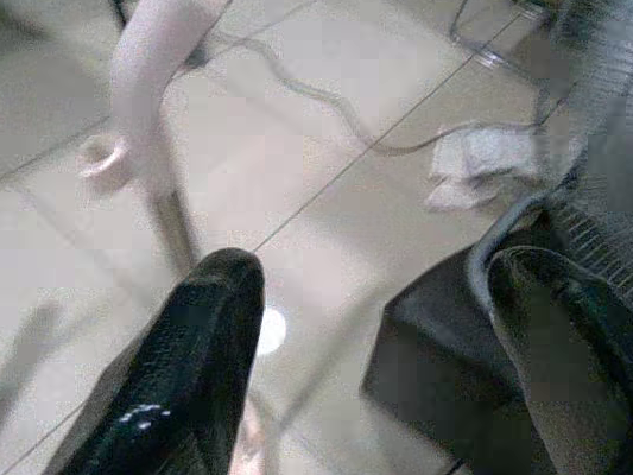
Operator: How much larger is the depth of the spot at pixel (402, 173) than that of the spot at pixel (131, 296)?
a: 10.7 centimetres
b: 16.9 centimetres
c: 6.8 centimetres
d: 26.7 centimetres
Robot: b
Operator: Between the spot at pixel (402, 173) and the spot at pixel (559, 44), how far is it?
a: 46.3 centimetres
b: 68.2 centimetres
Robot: b
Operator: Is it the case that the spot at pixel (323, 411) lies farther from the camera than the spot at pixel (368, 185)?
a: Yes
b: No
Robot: b
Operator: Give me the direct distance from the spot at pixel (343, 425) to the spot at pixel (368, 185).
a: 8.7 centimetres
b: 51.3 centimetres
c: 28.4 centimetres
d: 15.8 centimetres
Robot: b
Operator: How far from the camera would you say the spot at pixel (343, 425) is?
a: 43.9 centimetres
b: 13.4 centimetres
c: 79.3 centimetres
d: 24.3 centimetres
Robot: c
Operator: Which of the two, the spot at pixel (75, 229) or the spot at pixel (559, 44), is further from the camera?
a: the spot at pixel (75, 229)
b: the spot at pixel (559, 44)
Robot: a
